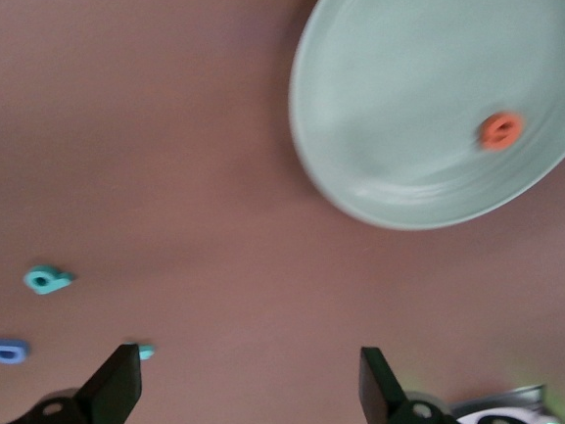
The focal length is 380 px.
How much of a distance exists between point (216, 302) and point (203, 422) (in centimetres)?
22.0

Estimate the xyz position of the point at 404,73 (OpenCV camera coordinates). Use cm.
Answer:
(7.8, -8.8, 24.4)

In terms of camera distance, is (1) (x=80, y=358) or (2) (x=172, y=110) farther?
(1) (x=80, y=358)

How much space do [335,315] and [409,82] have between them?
0.227 metres

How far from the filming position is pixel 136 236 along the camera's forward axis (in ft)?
0.997

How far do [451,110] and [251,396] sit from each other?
0.374 meters

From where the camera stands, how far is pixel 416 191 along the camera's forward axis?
0.289m

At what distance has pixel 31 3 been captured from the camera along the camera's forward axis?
0.211 metres

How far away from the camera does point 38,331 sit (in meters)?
0.357

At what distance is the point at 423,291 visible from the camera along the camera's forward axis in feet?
1.186

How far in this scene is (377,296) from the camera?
361 mm

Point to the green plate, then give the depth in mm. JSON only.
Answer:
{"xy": [394, 118], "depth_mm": 260}

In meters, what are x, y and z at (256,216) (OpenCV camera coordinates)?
(-0.021, 0.004, 0.301)

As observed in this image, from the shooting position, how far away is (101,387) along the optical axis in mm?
116

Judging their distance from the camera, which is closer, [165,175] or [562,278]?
[165,175]

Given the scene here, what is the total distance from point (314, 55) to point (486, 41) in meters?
0.109

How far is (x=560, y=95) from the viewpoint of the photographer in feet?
0.824

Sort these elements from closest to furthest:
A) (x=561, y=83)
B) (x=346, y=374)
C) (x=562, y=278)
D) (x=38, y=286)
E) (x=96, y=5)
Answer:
(x=96, y=5) < (x=561, y=83) < (x=38, y=286) < (x=562, y=278) < (x=346, y=374)
